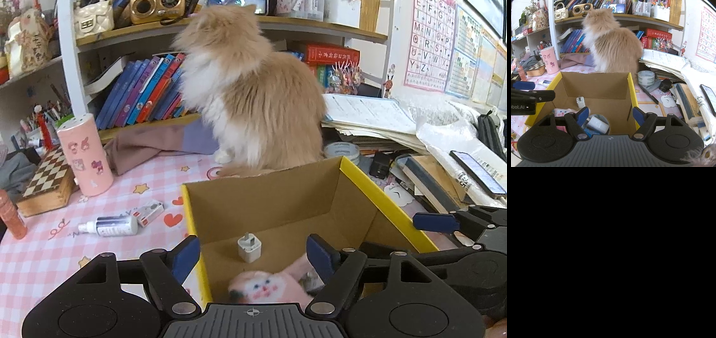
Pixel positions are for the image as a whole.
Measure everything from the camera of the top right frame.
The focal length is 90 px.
> Distance of the tape roll seen at 646,77 from the lens? Reply in plain English.
The camera is 40.2 cm from the tape roll seen at 646,77.
> Camera distance of the white roll seen at 598,123? Reply in plain English.
I'd estimate 22.1 cm.
> What distance is there between the white roll seen at 598,123 and the black pen seen at 649,95? Reply in plain English.
Roughly 25.3 cm in a straight line.
> Estimate how far from the lens the cardboard box seen at 598,87 is. Reply in plain English.
Looks like 33.4 cm.
> Range to the black pen seen at 649,95? Reply in plain English.
About 37.5 cm.
